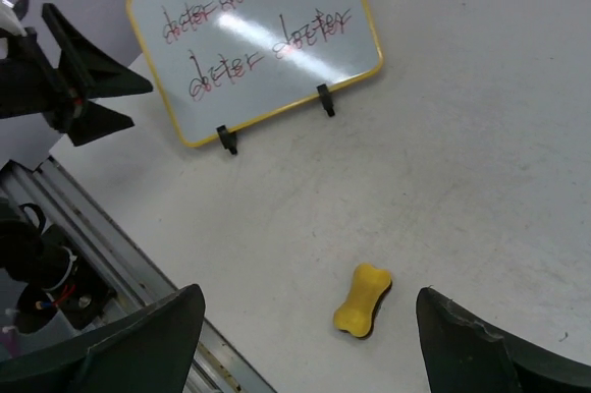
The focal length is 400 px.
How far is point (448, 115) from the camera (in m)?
0.473
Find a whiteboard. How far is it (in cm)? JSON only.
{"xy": [234, 63], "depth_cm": 52.6}
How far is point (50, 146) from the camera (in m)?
0.759
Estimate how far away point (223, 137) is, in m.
0.541
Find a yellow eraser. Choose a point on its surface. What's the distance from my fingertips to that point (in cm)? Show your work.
Where the fingertips would meet: pixel (309, 295), depth ~ 14.9 cm
Yellow eraser: pixel (354, 316), depth ~ 39.4 cm
Forward = object depth - fingertip depth = 39.4 - 14.9 = 24.5 cm
Right of the fingertips ~ 3.4 cm
Down from the fingertips ~ 4.8 cm
Straight-line distance = sqrt(forward**2 + right**2 + down**2) = sqrt(24.5**2 + 3.4**2 + 4.8**2) = 25.2 cm
